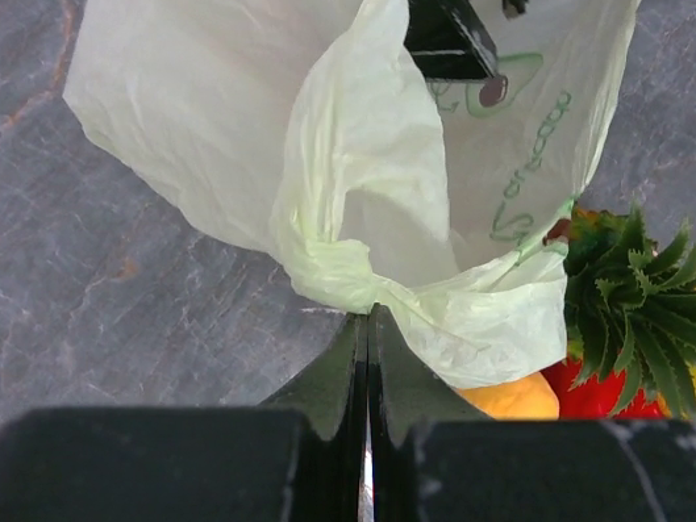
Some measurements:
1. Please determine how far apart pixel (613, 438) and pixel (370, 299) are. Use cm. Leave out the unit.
11.0
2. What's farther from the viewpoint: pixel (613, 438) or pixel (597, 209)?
pixel (597, 209)
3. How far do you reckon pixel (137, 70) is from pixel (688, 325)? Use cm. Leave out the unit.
25.6
